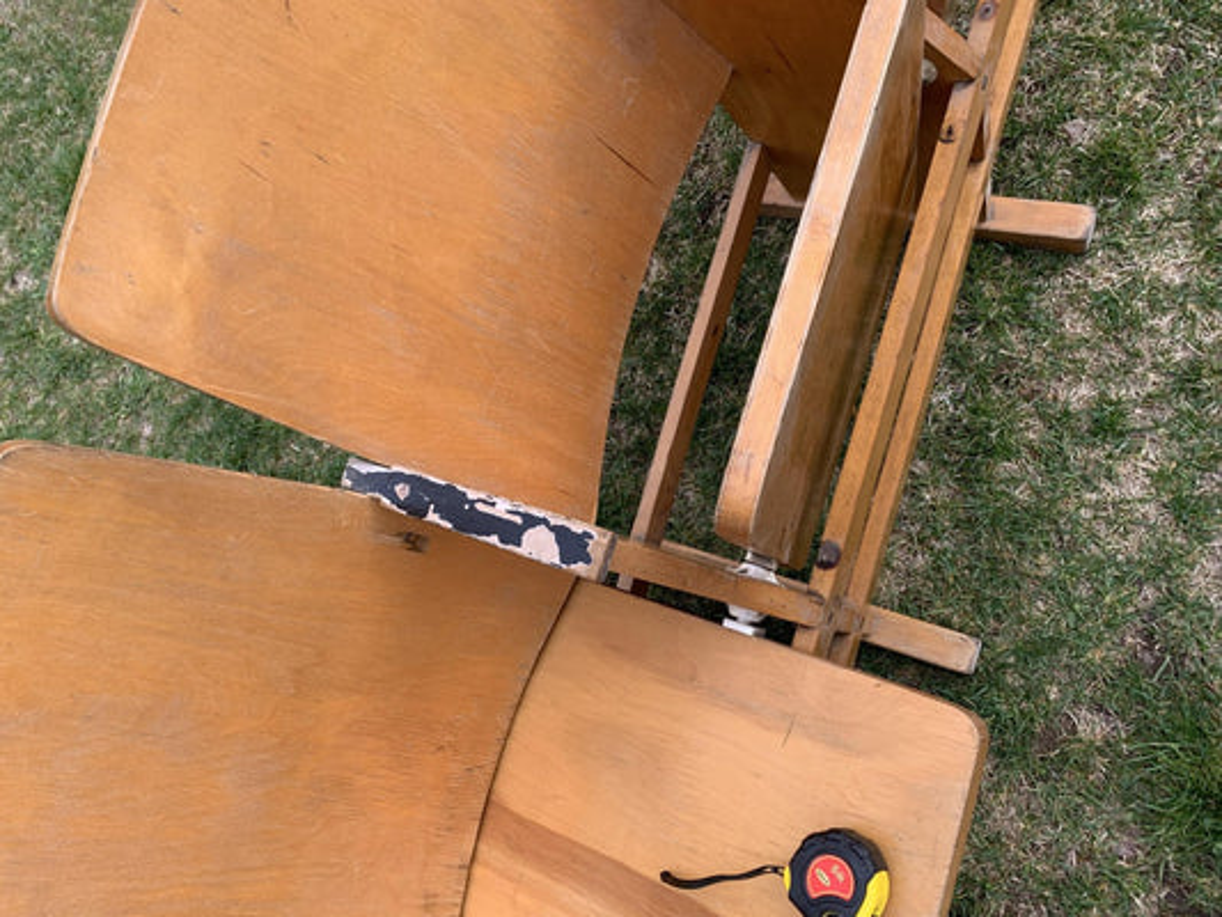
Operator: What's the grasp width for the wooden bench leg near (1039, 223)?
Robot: about 4.3 cm
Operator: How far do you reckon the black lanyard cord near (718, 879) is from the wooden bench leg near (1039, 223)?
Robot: about 73.5 cm
